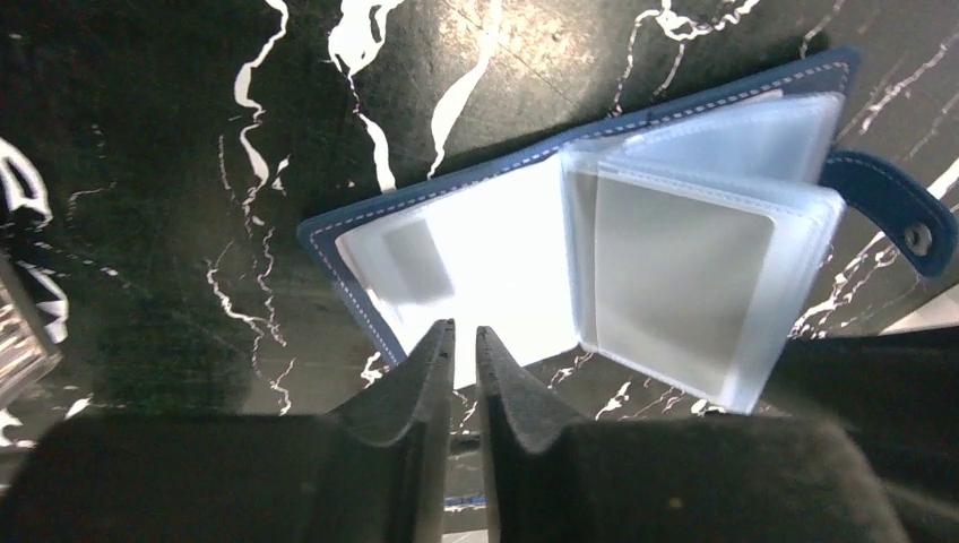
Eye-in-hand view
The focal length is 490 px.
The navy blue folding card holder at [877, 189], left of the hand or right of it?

Looks like right.

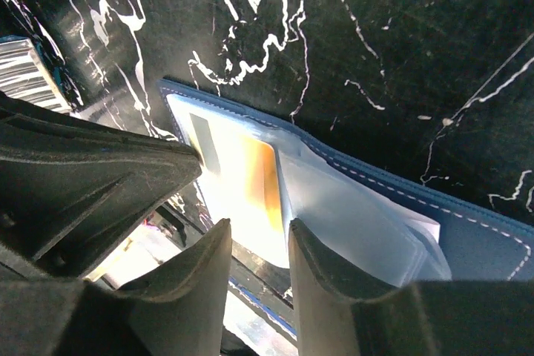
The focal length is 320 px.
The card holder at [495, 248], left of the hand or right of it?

Looks like right.

